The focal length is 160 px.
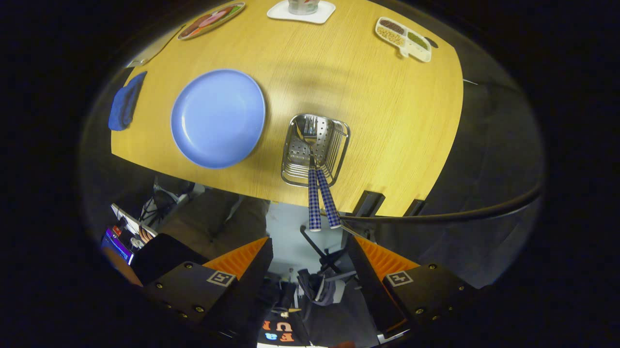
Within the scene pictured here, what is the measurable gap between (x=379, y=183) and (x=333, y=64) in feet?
1.048

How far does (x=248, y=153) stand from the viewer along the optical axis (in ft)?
0.861

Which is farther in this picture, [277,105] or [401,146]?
[401,146]

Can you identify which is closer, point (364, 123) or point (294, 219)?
point (364, 123)

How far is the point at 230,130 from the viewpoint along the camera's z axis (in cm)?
26.7

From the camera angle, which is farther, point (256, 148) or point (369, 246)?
point (256, 148)

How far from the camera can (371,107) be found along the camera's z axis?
0.270 meters

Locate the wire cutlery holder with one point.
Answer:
[315,149]

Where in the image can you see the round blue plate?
[218, 118]

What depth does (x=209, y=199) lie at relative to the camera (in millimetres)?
529

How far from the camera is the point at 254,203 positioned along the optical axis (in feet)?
2.207

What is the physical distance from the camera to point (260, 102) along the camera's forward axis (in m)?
0.238

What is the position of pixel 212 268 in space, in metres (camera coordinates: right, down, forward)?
(-0.069, 0.068, 0.075)

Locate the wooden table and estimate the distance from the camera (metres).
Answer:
[387, 111], 0.274 metres

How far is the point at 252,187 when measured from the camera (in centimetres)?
32.9

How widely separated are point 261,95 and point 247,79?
0.050m

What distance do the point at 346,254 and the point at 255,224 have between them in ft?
1.971

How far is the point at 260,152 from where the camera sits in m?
0.298

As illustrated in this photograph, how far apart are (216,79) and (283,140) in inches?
8.16

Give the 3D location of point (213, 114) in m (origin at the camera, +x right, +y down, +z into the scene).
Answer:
(-0.201, -0.151, 0.246)
